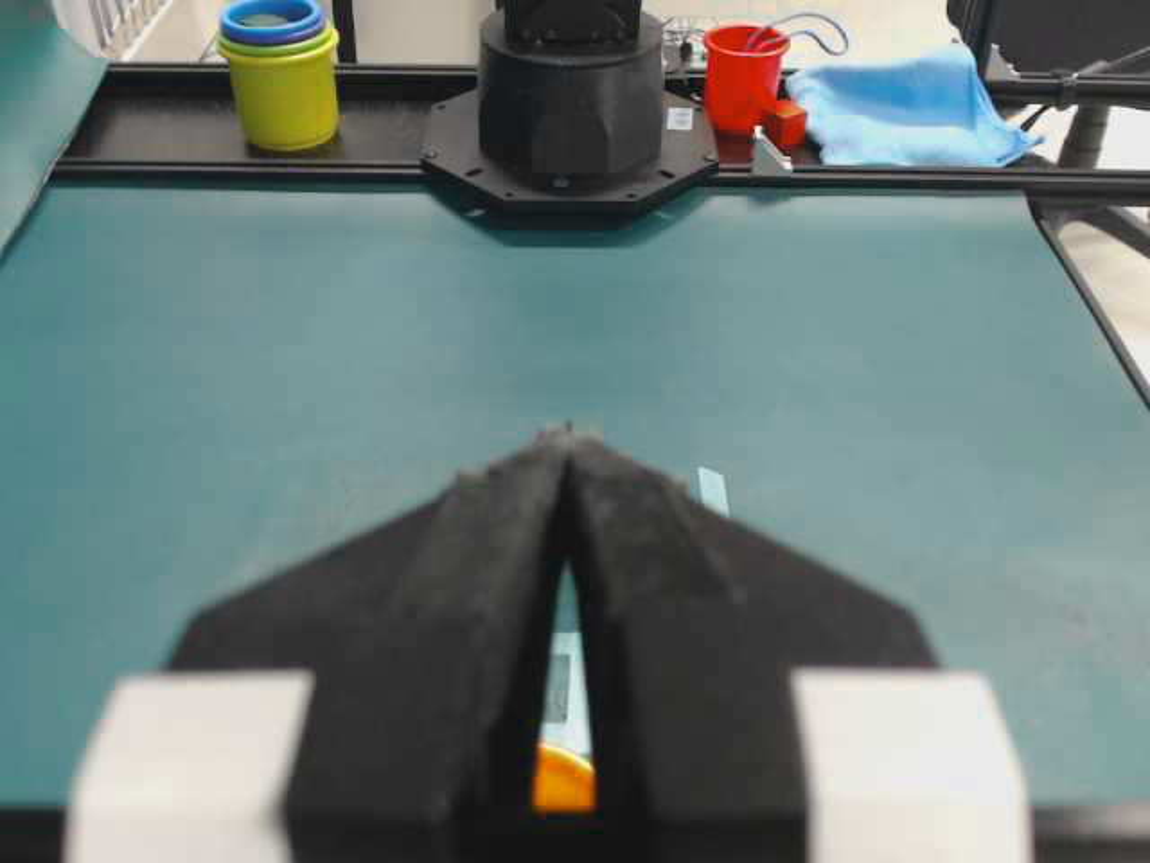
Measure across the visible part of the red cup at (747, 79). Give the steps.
Physical size ≈ 6.0 cm
Edges: (707, 79), (778, 79)
Size in the image = 778 − 707 = 71 px
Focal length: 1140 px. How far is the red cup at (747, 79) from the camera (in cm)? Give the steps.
Depth = focal length × physical size ÷ size in the image = 1140 × 6.0 ÷ 71 = 96.3 cm
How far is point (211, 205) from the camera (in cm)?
86.6
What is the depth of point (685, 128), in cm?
95.7
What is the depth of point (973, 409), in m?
0.641
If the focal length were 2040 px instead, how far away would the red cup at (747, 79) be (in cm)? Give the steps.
Depth = focal length × physical size ÷ size in the image = 2040 × 6.0 ÷ 71 = 172.4 cm
